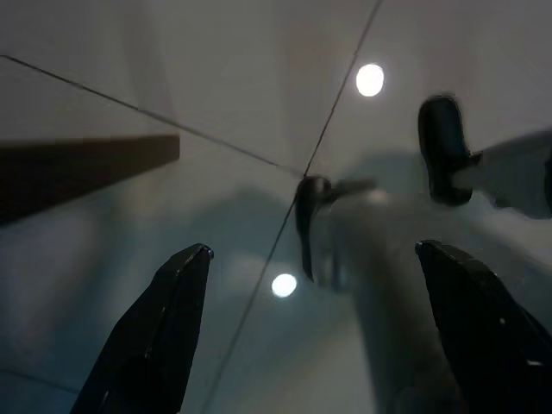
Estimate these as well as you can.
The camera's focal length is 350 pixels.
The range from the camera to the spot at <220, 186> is 23.2in.
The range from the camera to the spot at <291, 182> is 23.7in.
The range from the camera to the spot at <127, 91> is 21.4in.
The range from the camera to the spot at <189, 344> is 3.6in.
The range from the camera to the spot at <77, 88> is 21.4in.
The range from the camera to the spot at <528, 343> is 2.6in.
